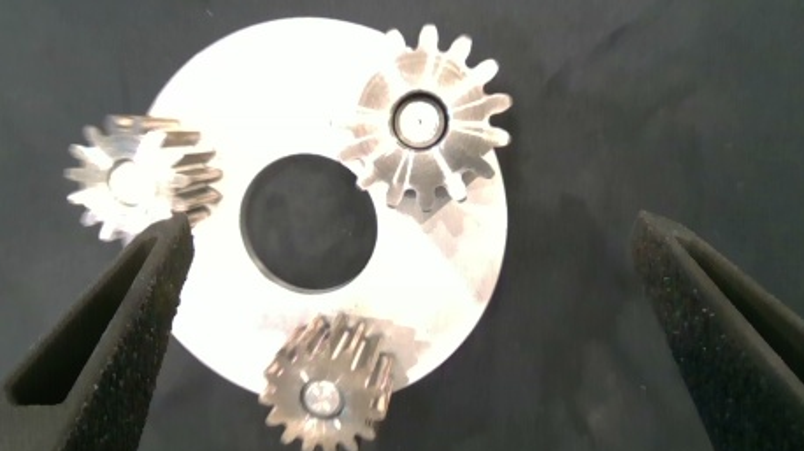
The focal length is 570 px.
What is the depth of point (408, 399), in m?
0.220
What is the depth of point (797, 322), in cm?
9.0
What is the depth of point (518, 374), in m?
0.211
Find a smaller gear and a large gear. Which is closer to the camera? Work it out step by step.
Smaller gear: at (146, 178), depth ≈ 18.3 cm
Large gear: at (423, 130), depth ≈ 15.9 cm
Compare the depths: 15.9 < 18.3
Closer: large gear
